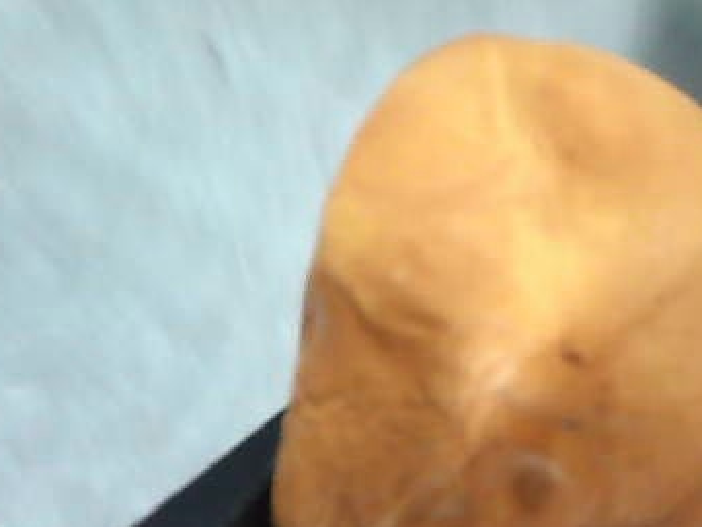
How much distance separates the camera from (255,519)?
0.10 m

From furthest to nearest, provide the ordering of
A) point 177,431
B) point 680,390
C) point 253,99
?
point 177,431, point 253,99, point 680,390

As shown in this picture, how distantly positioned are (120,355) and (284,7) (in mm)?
98

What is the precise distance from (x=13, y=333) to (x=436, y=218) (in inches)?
7.59

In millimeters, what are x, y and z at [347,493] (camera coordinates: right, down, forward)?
(0, 20, 85)

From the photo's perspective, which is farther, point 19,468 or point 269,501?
point 19,468

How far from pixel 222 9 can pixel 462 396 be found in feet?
0.50

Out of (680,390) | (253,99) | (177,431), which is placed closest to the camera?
(680,390)

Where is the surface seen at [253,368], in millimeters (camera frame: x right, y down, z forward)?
(-23, 25, 234)

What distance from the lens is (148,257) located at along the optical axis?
0.23m

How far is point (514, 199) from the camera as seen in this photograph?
3.27 inches

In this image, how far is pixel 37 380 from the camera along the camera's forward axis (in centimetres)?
25.4

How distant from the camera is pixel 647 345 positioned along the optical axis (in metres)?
0.08

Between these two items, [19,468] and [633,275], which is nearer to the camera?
[633,275]

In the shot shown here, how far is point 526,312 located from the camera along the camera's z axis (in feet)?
0.27

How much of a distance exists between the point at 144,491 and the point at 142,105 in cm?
10.0

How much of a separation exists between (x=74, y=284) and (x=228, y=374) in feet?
0.15

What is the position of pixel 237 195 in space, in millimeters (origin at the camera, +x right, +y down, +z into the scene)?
(-27, -16, 223)

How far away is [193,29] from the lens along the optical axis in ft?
0.70

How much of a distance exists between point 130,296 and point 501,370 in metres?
0.17

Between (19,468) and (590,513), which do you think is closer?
(590,513)

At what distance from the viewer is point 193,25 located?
0.704ft

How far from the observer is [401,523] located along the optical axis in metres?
0.08
